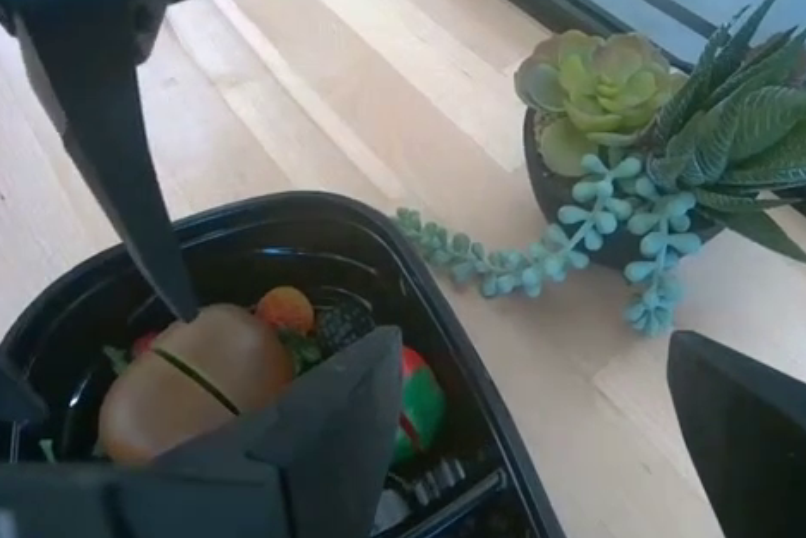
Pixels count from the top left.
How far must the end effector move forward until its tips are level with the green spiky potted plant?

4.4 inches ahead.

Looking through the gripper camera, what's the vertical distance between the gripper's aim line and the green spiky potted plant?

Target offset 1.1 inches up.

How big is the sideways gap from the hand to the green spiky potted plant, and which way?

Roughly 2.2 inches to the right for the green spiky potted plant.

